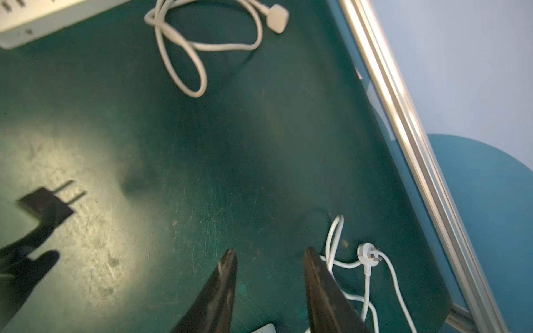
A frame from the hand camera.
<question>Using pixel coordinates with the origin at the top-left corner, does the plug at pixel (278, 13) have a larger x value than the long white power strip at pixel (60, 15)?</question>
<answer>yes</answer>
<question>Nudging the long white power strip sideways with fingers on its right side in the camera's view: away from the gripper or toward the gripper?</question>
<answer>away from the gripper</answer>
